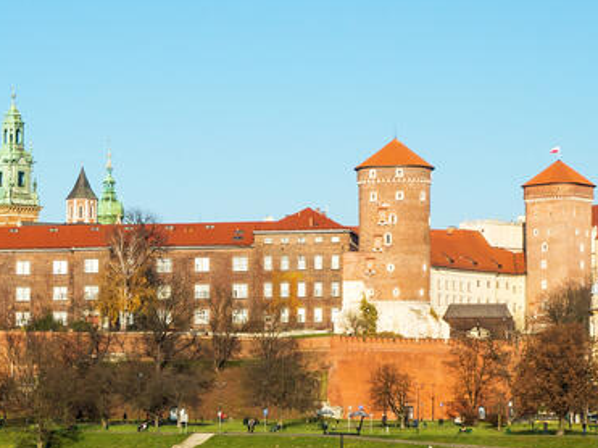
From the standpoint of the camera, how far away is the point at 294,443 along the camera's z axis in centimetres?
7570

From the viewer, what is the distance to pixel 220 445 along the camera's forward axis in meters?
76.8

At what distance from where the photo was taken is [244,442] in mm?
76917

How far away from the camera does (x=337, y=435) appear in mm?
78100

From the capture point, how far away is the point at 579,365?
78.9 m

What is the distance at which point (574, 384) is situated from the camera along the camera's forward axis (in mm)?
77913

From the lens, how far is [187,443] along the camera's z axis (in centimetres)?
7792
